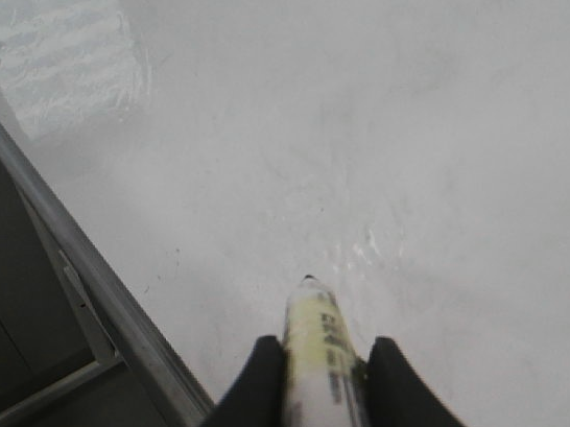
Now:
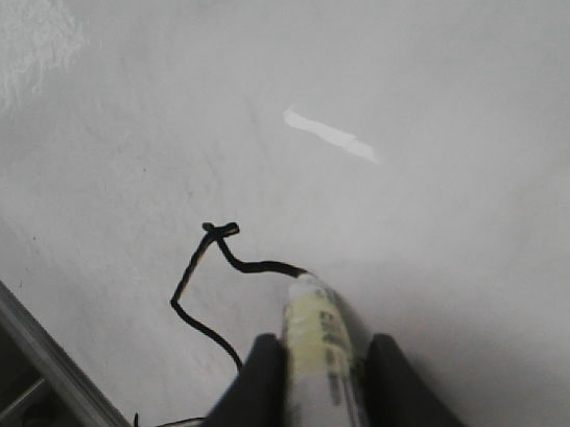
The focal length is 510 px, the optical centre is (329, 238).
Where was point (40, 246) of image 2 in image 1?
[181, 258]
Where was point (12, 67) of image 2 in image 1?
[198, 102]
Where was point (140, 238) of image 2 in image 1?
[301, 267]
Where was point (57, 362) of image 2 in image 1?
[172, 369]
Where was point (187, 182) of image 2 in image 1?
[366, 226]
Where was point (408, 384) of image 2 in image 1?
on the gripper
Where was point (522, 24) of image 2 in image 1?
out of view
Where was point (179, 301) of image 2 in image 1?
hidden
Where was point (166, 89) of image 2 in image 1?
[364, 147]
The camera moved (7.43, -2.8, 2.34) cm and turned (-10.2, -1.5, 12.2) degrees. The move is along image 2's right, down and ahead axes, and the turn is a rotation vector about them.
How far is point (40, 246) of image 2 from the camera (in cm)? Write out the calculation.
Match in image 1: (181, 258)
Lens distortion: small
With the camera's turn undone = (181, 258) rotated by (10.2, 1.5, -12.2) degrees = (193, 197)
Shift in x = 193 - 40 = 153 px
Pixels from centre = 193 - 329 = -136 px
Depth = (focal length · move right - pixels from centre · move ahead) / shift = (510 · 7.43 - (-136) · 2.34) / 153 = (3789.3 - (-318.24)) / 153 = 4107.54 / 153 = 26.8 cm
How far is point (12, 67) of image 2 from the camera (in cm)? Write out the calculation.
Match in image 1: (198, 102)
Lens distortion: small
With the camera's turn undone = (198, 102) rotated by (10.2, 1.5, -12.2) degrees = (167, 33)
Shift in x = 167 - 12 = 155 px
Pixels from centre = 167 - 329 = -162 px
Depth = (focal length · move right - pixels from centre · move ahead) / shift = (510 · 7.43 - (-162) · 2.34) / 155 = (3789.3 - (-379.08)) / 155 = 4168.38 / 155 = 26.9 cm
